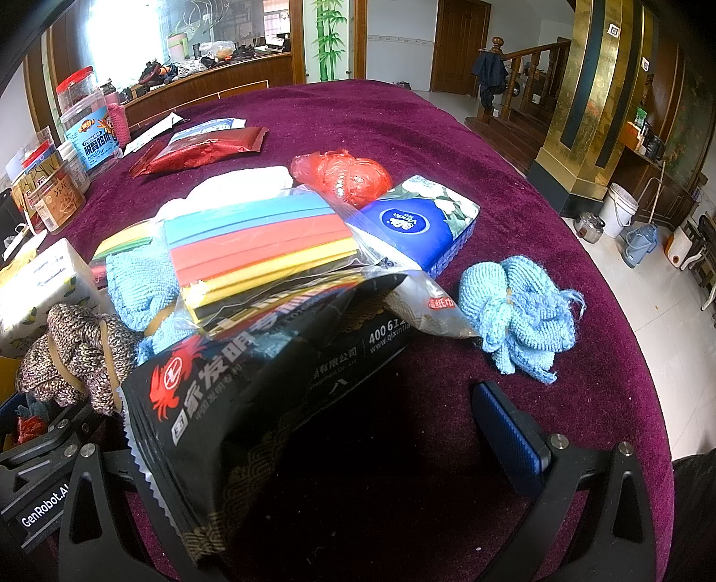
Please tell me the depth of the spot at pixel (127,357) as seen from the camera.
3.4 inches

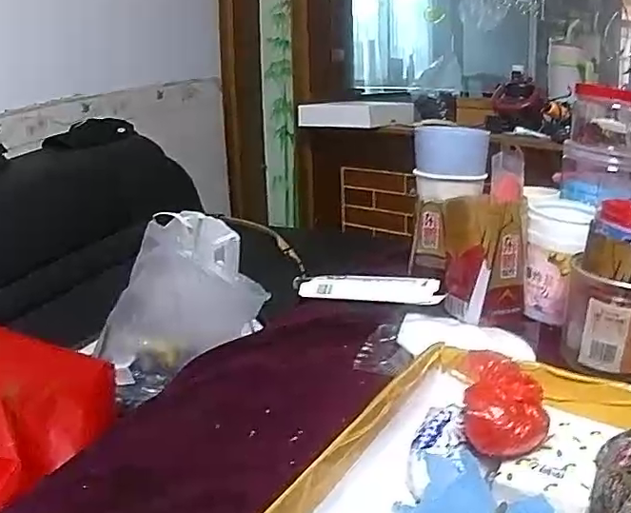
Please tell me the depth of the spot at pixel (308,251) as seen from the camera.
55.9 inches

